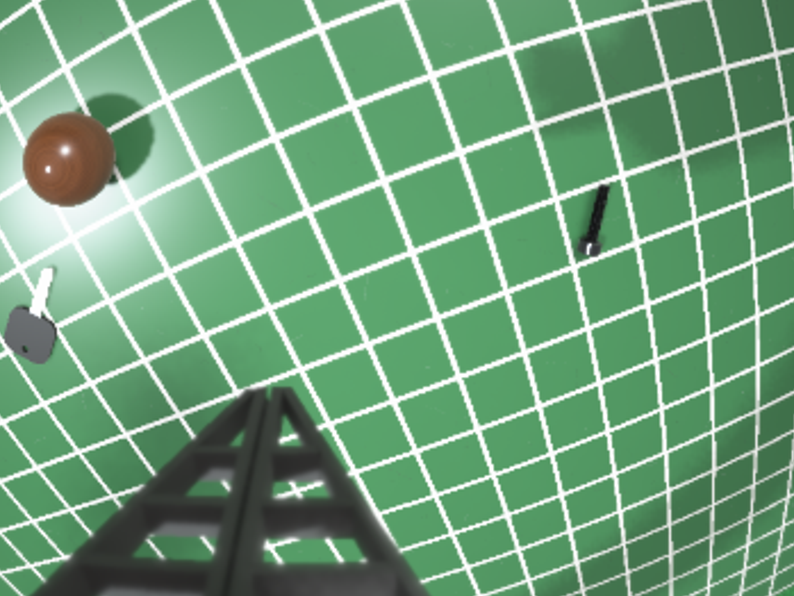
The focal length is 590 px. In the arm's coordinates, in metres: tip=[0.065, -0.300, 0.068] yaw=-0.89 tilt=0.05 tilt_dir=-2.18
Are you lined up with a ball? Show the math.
Ball: at (69, 160)
Spot straight below the gripper: (306, 198)
Error right in the picture: about -0.089 m
Error up in the picture: about 0.028 m
Picture right, in the arm's axes = (cos(yaw), sin(yaw)) = (cos(-0.89), sin(-0.89)) = (0.629, -0.777)
Picture up, in the arm's axes = (-sin(yaw), cos(yaw)) = (0.777, 0.629)
Move = error right * picture right + error up * picture up = -0.089 * (0.629, -0.777) + 0.028 * (0.777, 0.629) = (-0.034, 0.087) m
Goal = tip + move = (0.065, -0.300) + (-0.034, 0.087) = (0.031, -0.213) m
Length of the move = sqrt((-0.034)^2 + 0.087^2) = 0.093 m
Lined up (within 0.02 m)? 0.093 >= 0.02, so no
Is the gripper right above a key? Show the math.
Key: at (32, 326)
Spot straight below the gripper: (306, 198)
Error right in the picture: about -0.141 m
Error up in the picture: about -0.057 m
Picture right, in the arm's axes = (cos(yaw), sin(yaw)) = (cos(-0.89), sin(-0.89)) = (0.629, -0.777)
Picture up, in the arm's axes = (-sin(yaw), cos(yaw)) = (0.777, 0.629)
Move = error right * picture right + error up * picture up = -0.141 * (0.629, -0.777) + (-0.057) * (0.777, 0.629) = (-0.133, 0.074) m
Goal = tip + move = (0.065, -0.300) + (-0.133, 0.074) = (-0.068, -0.226) m
Length of the move = sqrt((-0.133)^2 + 0.074^2) = 0.152 m
Lined up (within 0.02 m)? 0.152 >= 0.02, so no
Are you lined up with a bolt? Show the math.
Bolt: at (594, 226)
Spot straight below the gripper: (306, 198)
Error right in the picture: about 0.130 m
Error up in the picture: about -0.010 m
Picture right, in the arm's axes = (cos(yaw), sin(yaw)) = (cos(-0.89), sin(-0.89)) = (0.629, -0.777)
Picture up, in the arm's axes = (-sin(yaw), cos(yaw)) = (0.777, 0.629)
Move = error right * picture right + error up * picture up = 0.130 * (0.629, -0.777) + (-0.010) * (0.777, 0.629) = (0.074, -0.107) m
Goal = tip + move = (0.065, -0.300) + (0.074, -0.107) = (0.139, -0.407) m
Length of the move = sqrt(0.074^2 + (-0.107)^2) = 0.130 m
Lined up (within 0.02 m)? 0.130 >= 0.02, so no
